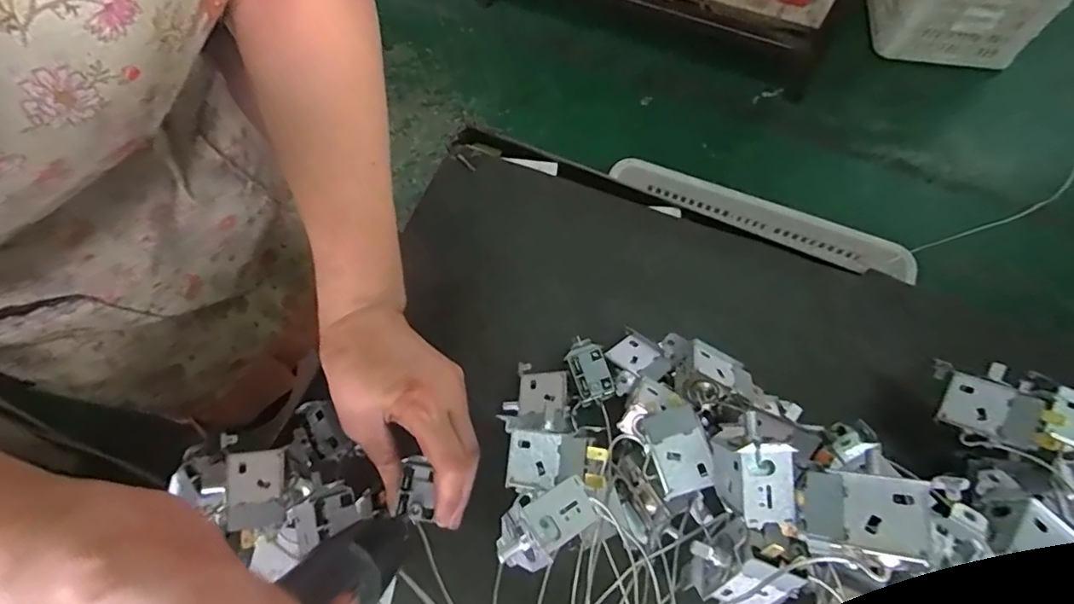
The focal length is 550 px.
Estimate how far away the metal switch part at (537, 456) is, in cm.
30.2
